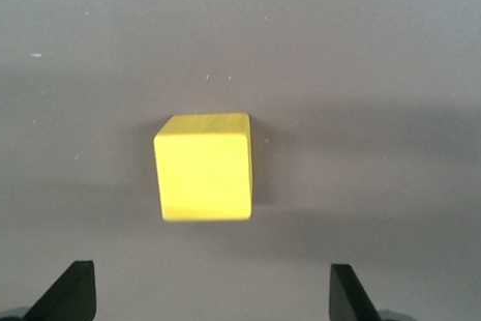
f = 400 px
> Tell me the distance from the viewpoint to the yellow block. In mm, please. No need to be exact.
211
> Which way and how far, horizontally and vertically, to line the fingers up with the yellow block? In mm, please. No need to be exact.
left: 10, up: 43
